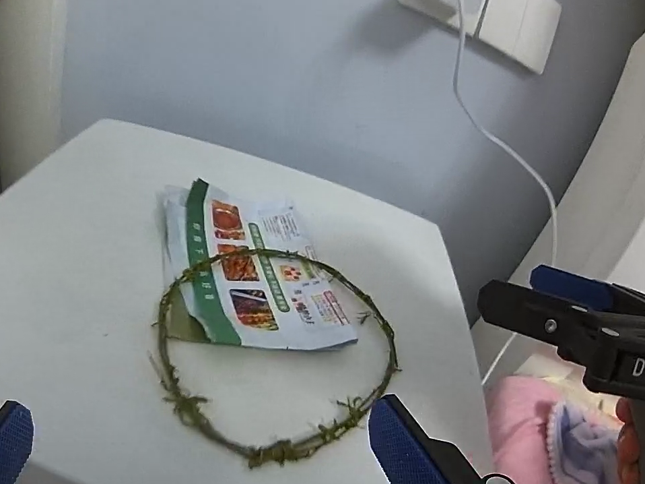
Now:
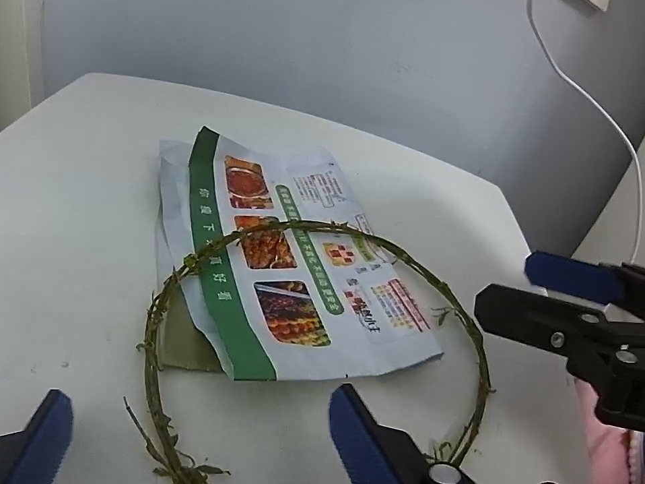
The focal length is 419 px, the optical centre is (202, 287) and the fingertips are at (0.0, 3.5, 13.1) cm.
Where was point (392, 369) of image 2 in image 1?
[320, 347]
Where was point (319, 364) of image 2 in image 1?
[270, 339]
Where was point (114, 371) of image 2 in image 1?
[137, 339]
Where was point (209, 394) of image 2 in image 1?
[198, 354]
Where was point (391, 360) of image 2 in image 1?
[320, 342]
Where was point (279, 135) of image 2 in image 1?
[255, 184]
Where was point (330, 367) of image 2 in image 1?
[277, 342]
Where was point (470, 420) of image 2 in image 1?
[378, 386]
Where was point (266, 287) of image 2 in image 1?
[238, 292]
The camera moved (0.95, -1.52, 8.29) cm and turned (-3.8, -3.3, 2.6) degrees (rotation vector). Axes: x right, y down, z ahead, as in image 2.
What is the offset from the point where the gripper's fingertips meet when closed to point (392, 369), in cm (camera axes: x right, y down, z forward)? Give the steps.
In image 1: (320, 347)
Lens distortion: too large to triangulate
Estimated depth ≈ 14.3 cm
Right of the camera ≈ 7.1 cm
Down from the camera ≈ 3.1 cm
Offset = (right, down, depth) - fingertips = (7.1, 3.1, 14.3) - (0.0, 3.5, 13.1) = (7.1, -0.4, 1.2) cm
Between the fingers? no
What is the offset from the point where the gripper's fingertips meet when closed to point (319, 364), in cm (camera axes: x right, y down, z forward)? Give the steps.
In image 1: (270, 339)
Lens distortion: small
Without the rotation = (270, 339) rotated by (3.8, 3.3, -2.6) degrees = (296, 308)
Shift in y = 308 - 364 = -56 px
Pixels from centre = 308 - 287 = 21 px
Depth = (focal length * move down - pixels from centre * move ahead) / shift = (419 * (-1.52) - 21 * 8.29) / (-56) = (-636.88 - 174.09) / (-56) = -810.97 / (-56) = 14.5 cm
Right of the camera ≈ 4.2 cm
Down from the camera ≈ 2.8 cm
Offset = (right, down, depth) - fingertips = (4.2, 2.8, 14.5) - (0.0, 3.5, 13.1) = (4.2, -0.7, 1.4) cm
Between the fingers? no
